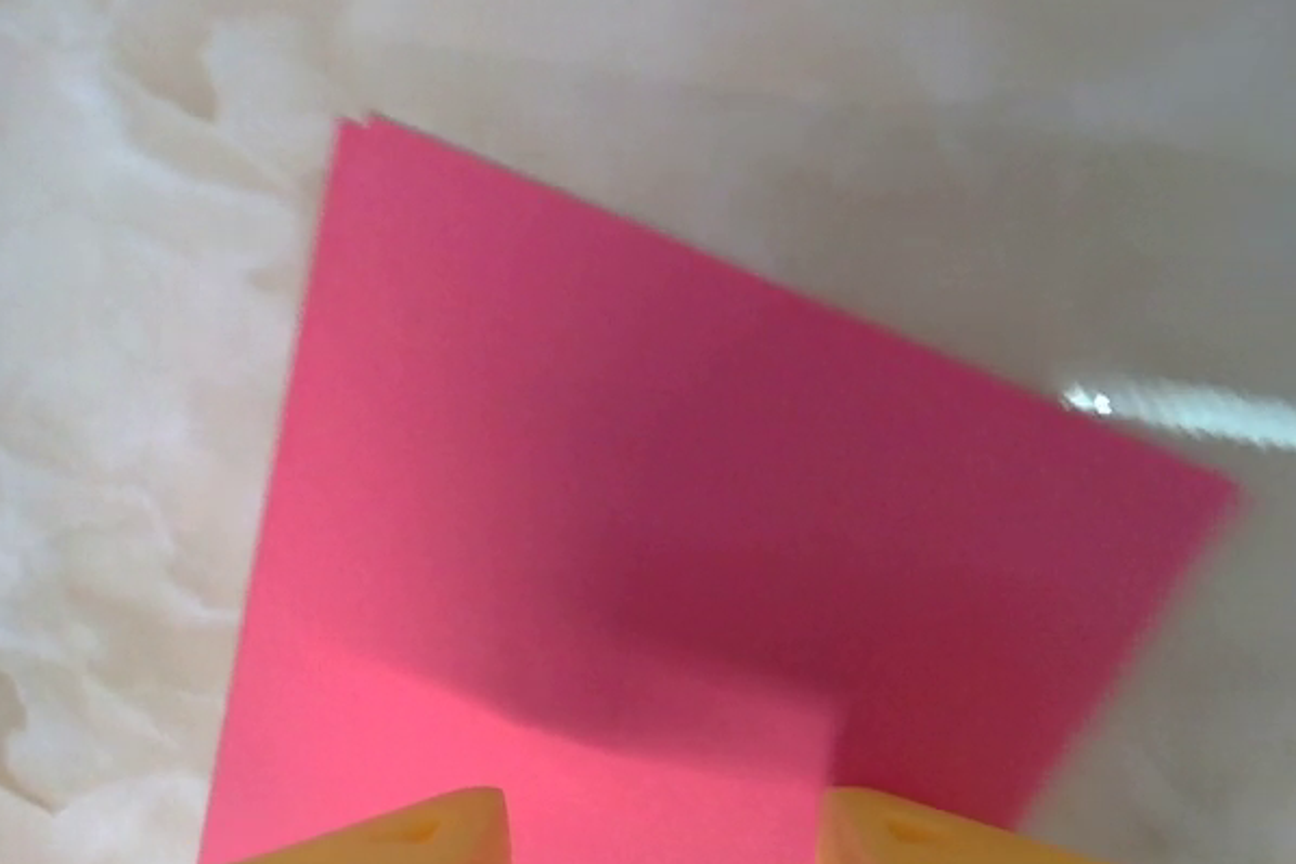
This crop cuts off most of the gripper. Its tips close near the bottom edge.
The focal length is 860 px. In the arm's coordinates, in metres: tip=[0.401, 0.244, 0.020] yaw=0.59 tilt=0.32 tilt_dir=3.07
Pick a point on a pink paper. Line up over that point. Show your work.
Pink paper: pixel (651, 546)
Spot straight below the gripper: (685, 778)
Gap right in the image ≈ -0.004 m
Gap up in the image ≈ 0.030 m
Image right, in the arm's axes = (cos(yaw), sin(yaw)) = (cos(0.59), sin(0.59)) = (0.831, 0.556)
Image up, in the arm's axes = (-sin(yaw), cos(yaw)) = (-0.556, 0.831)
Move = gap right · image right + gap up · image up = -0.004 · (0.831, 0.556) + 0.030 · (-0.556, 0.831) = (-0.020, 0.023) m
Goal = tip + move = (0.401, 0.244) + (-0.020, 0.023) = (0.381, 0.267) m
Distance to move = √((-0.020)² + 0.023²) = 0.030 m
Lined up before moving (within 0.02 m)? 0.030 ≥ 0.02, so no
